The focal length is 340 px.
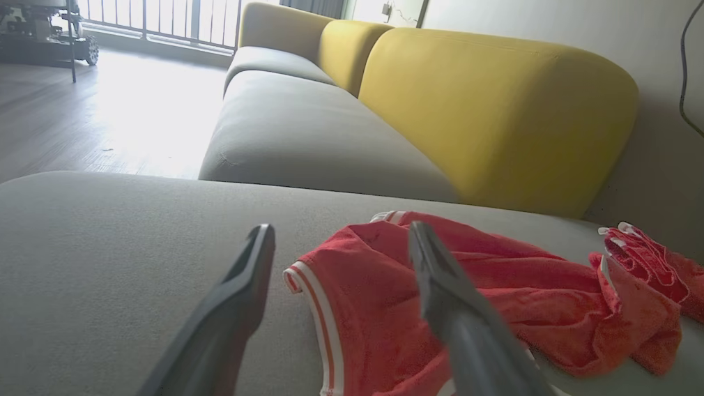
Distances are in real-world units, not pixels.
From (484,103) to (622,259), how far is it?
1.380ft

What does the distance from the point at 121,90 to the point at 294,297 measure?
203.9cm

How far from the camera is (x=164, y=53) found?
2812 millimetres

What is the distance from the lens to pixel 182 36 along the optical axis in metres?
2.891

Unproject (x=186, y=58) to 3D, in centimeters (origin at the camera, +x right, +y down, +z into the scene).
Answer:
(-146.0, -122.4, 286.2)

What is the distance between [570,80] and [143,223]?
75.6 centimetres

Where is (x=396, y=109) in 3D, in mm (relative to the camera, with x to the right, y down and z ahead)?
(148, -303, 1156)

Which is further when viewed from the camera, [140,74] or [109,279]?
[140,74]

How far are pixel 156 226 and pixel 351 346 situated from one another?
228 mm

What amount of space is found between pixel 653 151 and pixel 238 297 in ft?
2.938

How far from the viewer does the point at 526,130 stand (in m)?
0.693

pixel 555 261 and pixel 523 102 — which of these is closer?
pixel 555 261

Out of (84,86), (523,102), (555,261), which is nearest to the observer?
(555,261)

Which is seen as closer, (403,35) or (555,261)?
(555,261)

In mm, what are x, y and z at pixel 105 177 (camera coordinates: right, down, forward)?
(-314, -26, 415)

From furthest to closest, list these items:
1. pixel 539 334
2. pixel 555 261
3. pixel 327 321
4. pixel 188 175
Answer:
pixel 188 175 → pixel 555 261 → pixel 539 334 → pixel 327 321

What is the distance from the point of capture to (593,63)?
66.6 centimetres

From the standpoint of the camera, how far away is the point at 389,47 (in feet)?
4.254

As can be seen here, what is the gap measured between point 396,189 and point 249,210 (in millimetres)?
397

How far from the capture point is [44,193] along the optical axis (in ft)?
1.181

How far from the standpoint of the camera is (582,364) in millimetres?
294

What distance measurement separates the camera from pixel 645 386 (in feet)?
1.005

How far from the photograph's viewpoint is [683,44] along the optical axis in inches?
25.68
